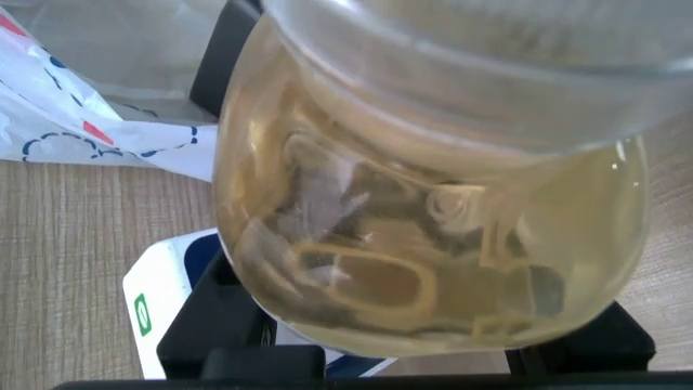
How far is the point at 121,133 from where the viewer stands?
144 mm

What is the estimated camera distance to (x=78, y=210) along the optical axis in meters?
0.177

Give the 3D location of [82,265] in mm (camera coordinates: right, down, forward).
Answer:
(-124, 35, 166)

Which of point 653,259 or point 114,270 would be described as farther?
point 653,259

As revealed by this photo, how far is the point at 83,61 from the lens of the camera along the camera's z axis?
0.711 ft

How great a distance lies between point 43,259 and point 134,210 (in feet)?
0.147

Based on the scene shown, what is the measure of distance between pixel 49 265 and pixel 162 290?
0.217ft

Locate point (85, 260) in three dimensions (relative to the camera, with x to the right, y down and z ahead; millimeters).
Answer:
(-124, 32, 168)

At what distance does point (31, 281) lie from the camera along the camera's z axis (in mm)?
153

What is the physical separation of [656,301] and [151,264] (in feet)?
1.298

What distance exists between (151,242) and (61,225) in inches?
1.56

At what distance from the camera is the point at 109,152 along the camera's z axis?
18.6 cm

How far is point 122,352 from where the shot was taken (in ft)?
0.520

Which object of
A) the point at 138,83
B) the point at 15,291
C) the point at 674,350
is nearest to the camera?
the point at 15,291

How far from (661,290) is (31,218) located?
451 mm

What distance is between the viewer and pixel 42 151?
0.172 meters

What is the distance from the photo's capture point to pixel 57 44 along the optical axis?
212 mm

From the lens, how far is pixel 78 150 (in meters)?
0.179

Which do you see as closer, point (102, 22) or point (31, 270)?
point (31, 270)

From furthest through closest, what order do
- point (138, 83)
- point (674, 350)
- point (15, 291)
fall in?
point (674, 350)
point (138, 83)
point (15, 291)

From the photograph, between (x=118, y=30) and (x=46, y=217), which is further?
(x=118, y=30)

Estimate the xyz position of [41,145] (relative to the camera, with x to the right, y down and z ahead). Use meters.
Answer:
(-0.146, -0.023, 0.169)

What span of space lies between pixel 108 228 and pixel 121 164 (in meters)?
0.039
